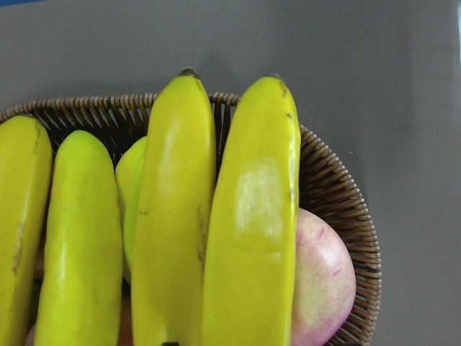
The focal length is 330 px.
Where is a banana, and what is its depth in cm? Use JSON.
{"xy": [248, 285], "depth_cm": 13.6}
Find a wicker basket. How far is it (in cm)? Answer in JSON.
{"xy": [117, 119], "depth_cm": 22.3}
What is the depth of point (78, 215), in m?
0.173
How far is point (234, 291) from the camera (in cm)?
13.7
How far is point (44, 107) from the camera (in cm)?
21.7
